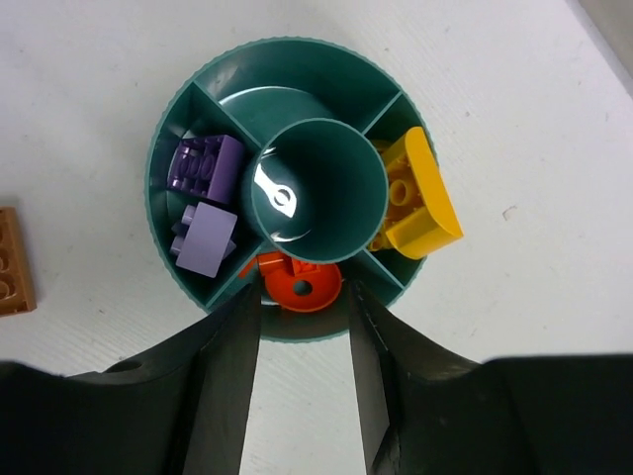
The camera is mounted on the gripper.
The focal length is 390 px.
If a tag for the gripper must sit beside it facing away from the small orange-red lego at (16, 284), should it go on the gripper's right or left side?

right

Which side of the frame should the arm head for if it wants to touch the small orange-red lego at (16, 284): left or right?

left

